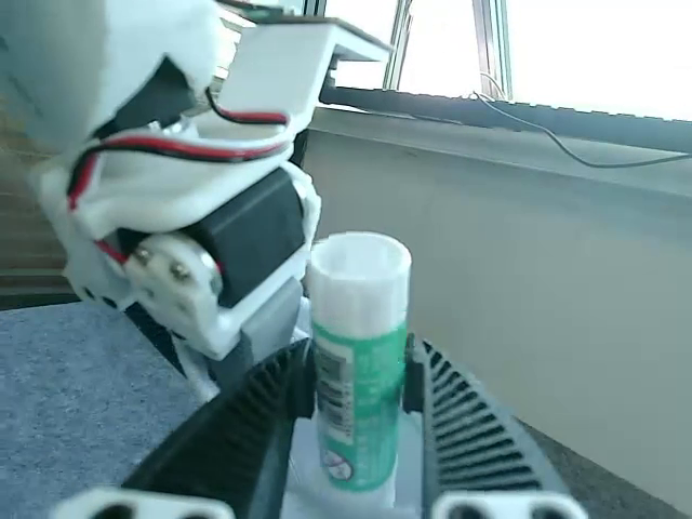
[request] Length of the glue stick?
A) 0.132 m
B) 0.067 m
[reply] B
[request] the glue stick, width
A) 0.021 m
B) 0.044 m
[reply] A
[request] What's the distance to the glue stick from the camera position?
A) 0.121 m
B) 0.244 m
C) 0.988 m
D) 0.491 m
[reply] A
